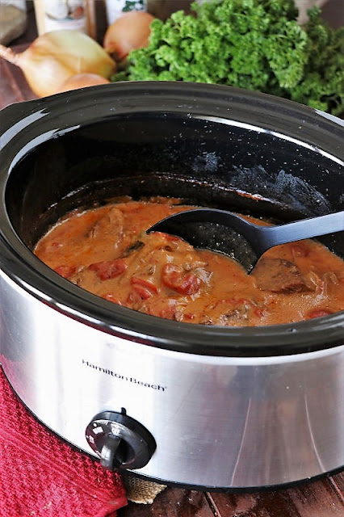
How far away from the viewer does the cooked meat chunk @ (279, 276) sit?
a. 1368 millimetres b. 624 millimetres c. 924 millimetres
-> c
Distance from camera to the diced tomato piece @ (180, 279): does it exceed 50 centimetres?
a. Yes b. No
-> a
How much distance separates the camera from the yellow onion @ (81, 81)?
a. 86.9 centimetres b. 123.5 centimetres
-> b
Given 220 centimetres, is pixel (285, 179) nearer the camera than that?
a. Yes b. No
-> a
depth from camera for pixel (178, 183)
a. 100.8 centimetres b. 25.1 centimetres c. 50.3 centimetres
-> a
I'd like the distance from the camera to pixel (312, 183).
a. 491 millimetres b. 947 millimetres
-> b
